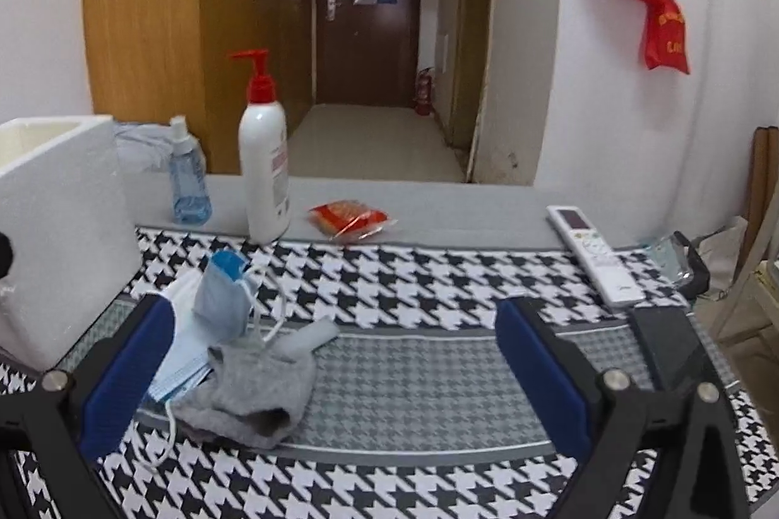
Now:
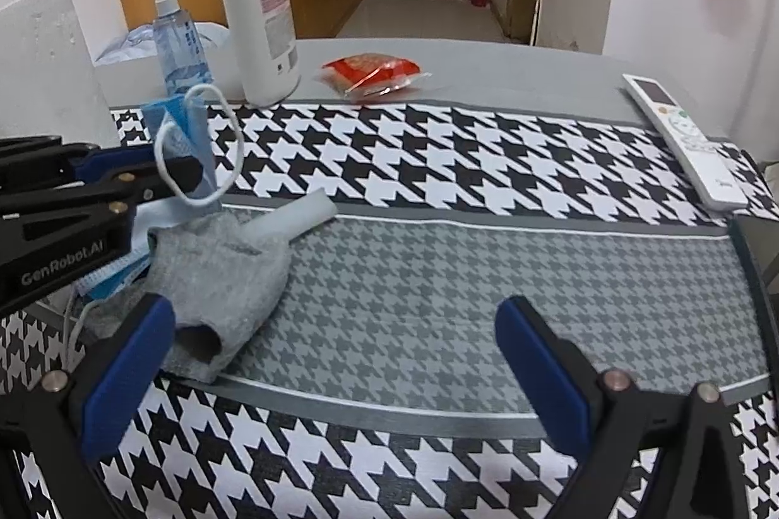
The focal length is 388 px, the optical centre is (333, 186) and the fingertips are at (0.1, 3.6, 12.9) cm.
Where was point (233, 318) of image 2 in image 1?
[295, 404]
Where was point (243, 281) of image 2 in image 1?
[294, 380]
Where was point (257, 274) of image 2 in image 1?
[300, 375]
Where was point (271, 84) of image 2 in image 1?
[272, 226]
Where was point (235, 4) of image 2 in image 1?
[252, 163]
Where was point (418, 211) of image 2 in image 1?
[394, 330]
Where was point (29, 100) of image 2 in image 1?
[81, 223]
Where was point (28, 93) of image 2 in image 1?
[80, 216]
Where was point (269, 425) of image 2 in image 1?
[317, 471]
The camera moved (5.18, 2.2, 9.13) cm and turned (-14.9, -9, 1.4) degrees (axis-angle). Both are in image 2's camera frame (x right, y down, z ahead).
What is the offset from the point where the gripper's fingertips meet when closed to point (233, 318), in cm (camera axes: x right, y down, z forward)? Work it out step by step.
Match in image 1: (295, 404)
Lens distortion: large, but it mostly cancels out here
Corrected for the turn = (295, 404) rotated by (14.9, 9, -1.4) degrees = (361, 285)
Disparity in x = 361 − 233 = 128 px
Pixels from centre = 361 − 333 = 28 px
Depth = (focal length × move right − pixels from centre × move ahead) / disparity = (388 × 5.18 − 28 × 9.13) / 128 = (2009.84 − 255.64) / 128 = 1754.2 / 128 = 13.7 cm
Right of the camera ≈ -3.8 cm
Down from the camera ≈ 5.0 cm
Offset = (right, down, depth) − fingertips = (-3.8, 5.0, 13.7) − (0.1, 3.6, 12.9) = (-3.9, 1.4, 0.8) cm
Between the fingers? maybe
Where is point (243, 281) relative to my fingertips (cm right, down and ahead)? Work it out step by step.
Match in image 1: (294, 380)
Lens distortion: large, but it mostly cancels out here
Corrected for the turn = (294, 380) rotated by (14.9, 9, -1.4) degrees = (359, 266)
Disparity in x = 359 − 243 = 116 px
Pixels from centre = 359 − 333 = 26 px
Depth = (focal length × move right − pixels from centre × move ahead) / disparity = (388 × 5.18 − 26 × 9.13) / 116 = (2009.84 − 237.38) / 116 = 1772.46 / 116 = 15.3 cm
Right of the camera ≈ -3.7 cm
Down from the camera ≈ 3.9 cm
Offset = (right, down, depth) − fingertips = (-3.7, 3.9, 15.3) − (0.1, 3.6, 12.9) = (-3.8, 0.3, 2.4) cm
Between the fingers? no
